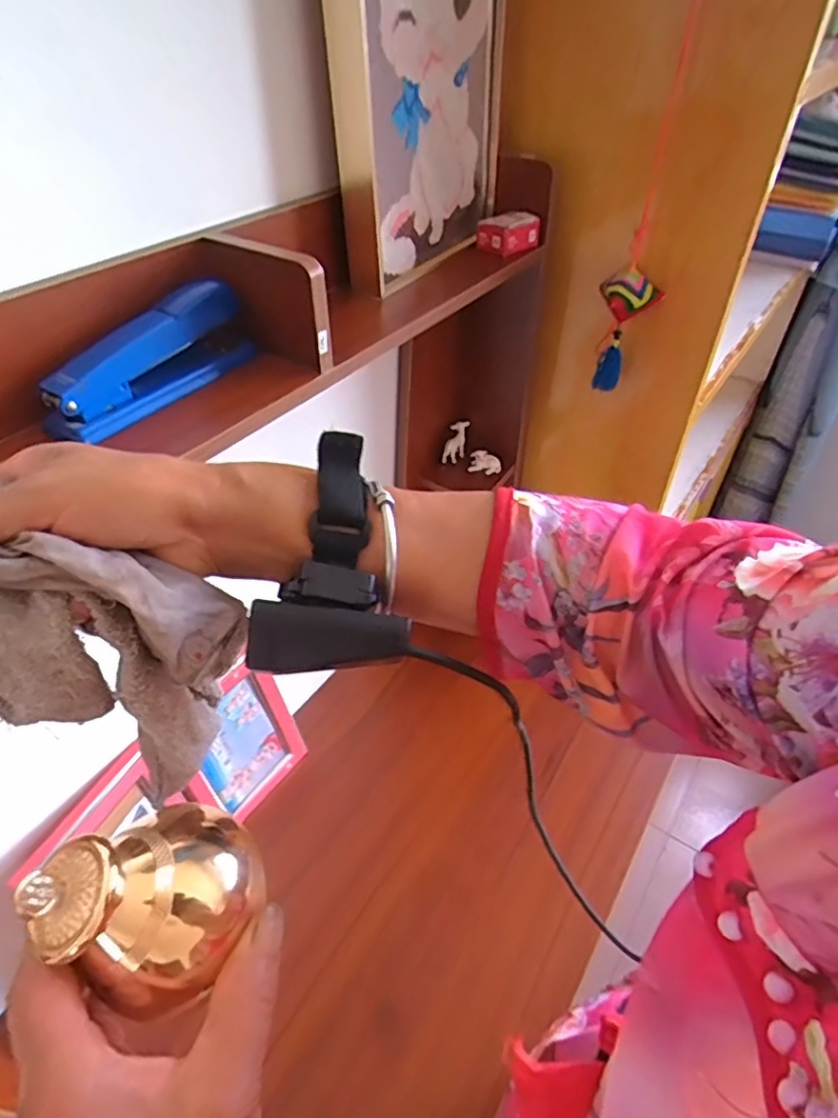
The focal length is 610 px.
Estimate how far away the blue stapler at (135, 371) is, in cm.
40.5
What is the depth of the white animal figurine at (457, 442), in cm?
84.4
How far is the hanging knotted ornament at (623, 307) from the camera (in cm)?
68.7
